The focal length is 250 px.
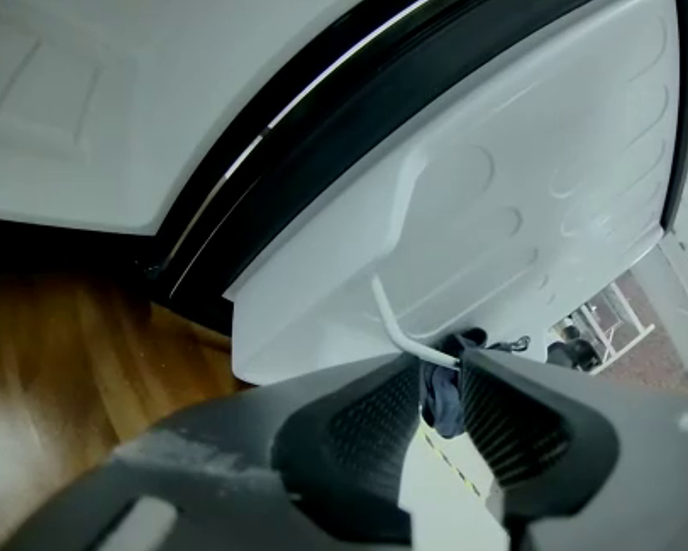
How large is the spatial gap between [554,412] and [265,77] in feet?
0.584

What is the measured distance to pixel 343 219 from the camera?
0.118 metres

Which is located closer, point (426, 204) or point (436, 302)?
point (426, 204)

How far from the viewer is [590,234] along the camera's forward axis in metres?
0.178

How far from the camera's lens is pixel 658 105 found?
7.1 centimetres

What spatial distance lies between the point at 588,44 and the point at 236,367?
260mm

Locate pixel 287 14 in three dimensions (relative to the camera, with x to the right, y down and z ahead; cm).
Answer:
(-4.0, -12.2, 9.2)

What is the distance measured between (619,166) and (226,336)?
1.200 feet

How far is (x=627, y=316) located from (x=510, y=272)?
3200 mm

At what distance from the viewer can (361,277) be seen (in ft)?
0.331

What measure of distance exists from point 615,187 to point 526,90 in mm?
172

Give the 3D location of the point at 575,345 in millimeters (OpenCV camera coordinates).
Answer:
(1487, 566, 1273)

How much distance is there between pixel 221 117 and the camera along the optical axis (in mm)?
126

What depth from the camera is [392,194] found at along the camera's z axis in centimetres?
9.9

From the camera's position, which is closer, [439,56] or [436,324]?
[439,56]

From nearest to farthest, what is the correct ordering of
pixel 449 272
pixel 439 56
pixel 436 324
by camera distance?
pixel 439 56
pixel 449 272
pixel 436 324

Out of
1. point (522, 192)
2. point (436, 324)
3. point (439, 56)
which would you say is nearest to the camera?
point (439, 56)

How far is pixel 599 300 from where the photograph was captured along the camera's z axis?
84.94 inches

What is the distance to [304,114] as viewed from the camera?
0.107 m

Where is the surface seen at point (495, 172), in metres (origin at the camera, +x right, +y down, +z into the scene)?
(0.088, -0.061, 0.124)

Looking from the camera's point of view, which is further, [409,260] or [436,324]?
[436,324]

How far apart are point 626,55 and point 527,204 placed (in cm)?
12.7

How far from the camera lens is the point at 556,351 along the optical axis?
1.350m
